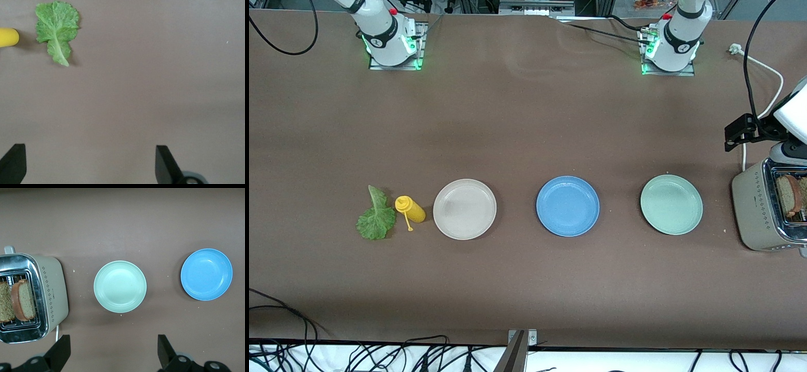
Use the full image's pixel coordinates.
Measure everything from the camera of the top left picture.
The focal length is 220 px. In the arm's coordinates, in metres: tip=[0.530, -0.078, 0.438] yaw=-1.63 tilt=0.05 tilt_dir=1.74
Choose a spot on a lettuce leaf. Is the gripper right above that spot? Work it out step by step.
Lettuce leaf: pixel (57, 30)
Going straight down, the gripper lands at: (109, 71)
Offset right in the image ≈ -0.133 m
Offset up in the image ≈ 0.108 m
Image right, in the arm's axes = (cos(yaw), sin(yaw)) = (cos(-1.63), sin(-1.63)) = (-0.059, -0.998)
Image up, in the arm's axes = (-sin(yaw), cos(yaw)) = (0.998, -0.059)
Move = offset right × image right + offset up × image up = -0.133 × (-0.059, -0.998) + 0.108 × (0.998, -0.059) = (0.116, 0.126) m
Goal = tip + move = (0.530, -0.078) + (0.116, 0.126) = (0.646, 0.048) m
Length of the move = √(0.116² + 0.126²) = 0.171 m
Lined up (within 0.02 m)? 0.171 ≥ 0.02, so no
